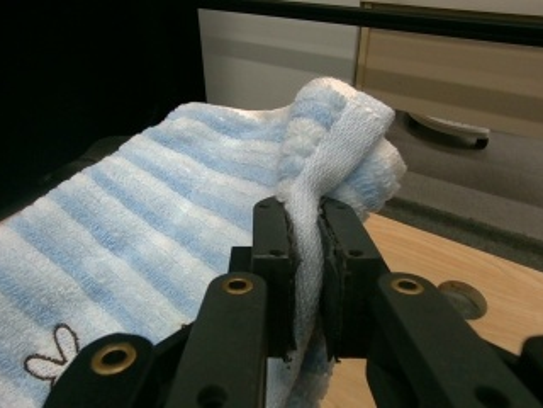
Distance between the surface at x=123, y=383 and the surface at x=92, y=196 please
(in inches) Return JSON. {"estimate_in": 5.1}
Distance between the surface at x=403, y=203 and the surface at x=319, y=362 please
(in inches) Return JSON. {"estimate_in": 56.3}
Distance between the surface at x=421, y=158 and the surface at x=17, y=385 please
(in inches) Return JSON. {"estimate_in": 68.9}
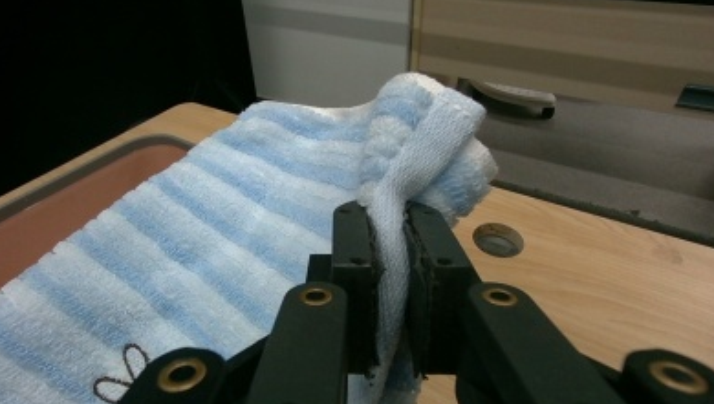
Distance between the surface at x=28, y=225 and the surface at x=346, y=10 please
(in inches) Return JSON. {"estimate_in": 50.6}
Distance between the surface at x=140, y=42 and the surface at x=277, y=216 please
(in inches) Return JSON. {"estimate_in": 65.9}
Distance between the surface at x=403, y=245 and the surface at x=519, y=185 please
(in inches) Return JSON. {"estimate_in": 56.5}
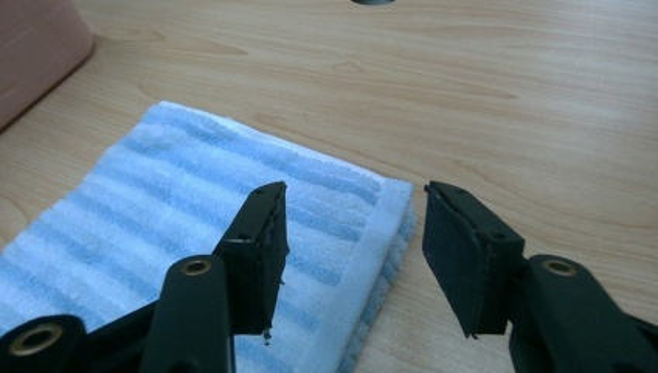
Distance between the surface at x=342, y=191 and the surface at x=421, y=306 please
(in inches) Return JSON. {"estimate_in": 2.2}
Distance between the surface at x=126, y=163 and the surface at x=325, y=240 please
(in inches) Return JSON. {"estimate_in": 4.2}
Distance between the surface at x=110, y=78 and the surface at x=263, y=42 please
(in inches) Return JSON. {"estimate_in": 4.2}
